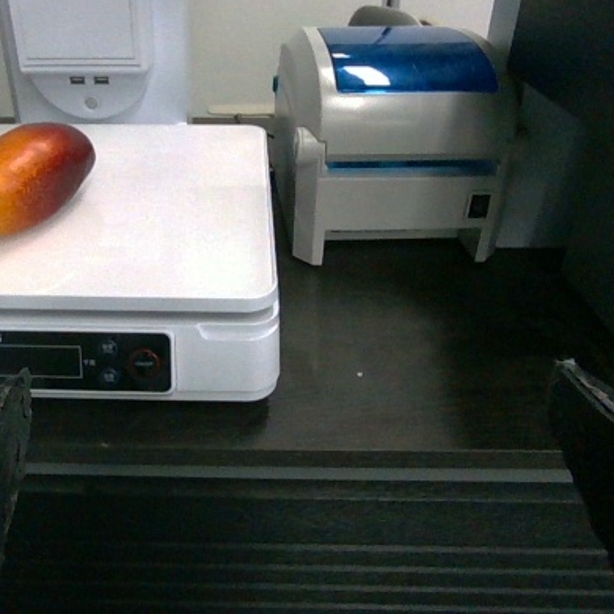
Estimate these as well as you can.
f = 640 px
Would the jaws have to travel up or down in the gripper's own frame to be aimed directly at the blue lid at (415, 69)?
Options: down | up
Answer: down
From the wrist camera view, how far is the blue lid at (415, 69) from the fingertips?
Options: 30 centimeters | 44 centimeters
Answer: 44 centimeters
